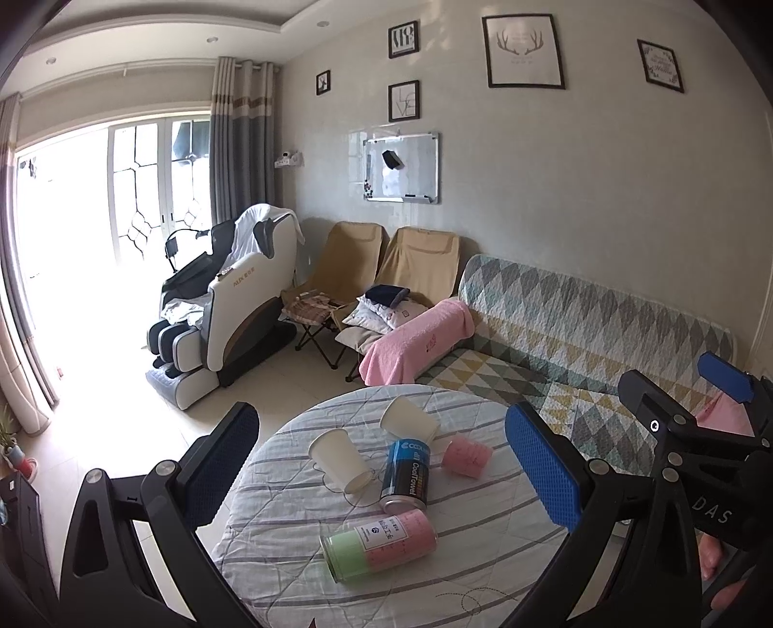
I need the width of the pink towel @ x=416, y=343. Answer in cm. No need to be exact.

Probably around 22 centimetres.

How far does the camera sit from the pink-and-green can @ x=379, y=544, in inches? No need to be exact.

10 inches.

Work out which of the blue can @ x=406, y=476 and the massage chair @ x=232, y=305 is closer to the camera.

The blue can is the nearer one.

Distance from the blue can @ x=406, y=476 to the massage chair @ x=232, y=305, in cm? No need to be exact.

The distance is about 155 centimetres.

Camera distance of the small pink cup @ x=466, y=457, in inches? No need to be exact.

I'd estimate 16 inches.

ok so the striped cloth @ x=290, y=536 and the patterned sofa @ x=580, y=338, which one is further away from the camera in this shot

It's the patterned sofa.

